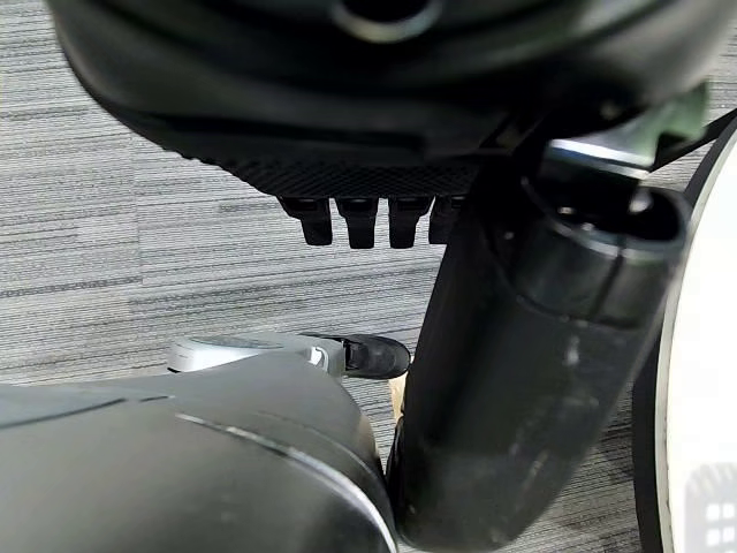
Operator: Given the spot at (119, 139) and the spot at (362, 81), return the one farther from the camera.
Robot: spot at (119, 139)
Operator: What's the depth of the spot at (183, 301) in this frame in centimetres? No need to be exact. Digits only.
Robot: 55
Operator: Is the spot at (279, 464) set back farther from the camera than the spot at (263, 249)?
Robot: no
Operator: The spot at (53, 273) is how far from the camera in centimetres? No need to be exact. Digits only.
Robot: 53
